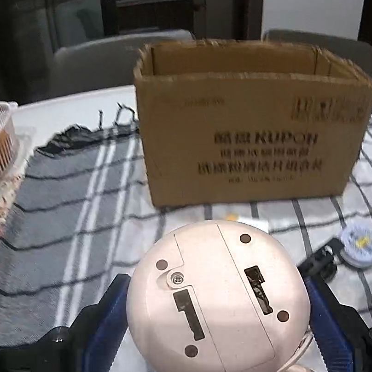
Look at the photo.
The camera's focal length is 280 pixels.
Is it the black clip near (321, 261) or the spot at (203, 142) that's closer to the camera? The black clip near (321, 261)
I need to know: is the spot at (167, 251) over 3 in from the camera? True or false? True
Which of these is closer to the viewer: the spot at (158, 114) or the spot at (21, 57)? The spot at (158, 114)
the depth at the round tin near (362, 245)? Approx. 9.4 in
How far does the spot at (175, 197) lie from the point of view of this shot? Approx. 12.1 in
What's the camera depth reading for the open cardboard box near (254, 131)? Approx. 9.8 in
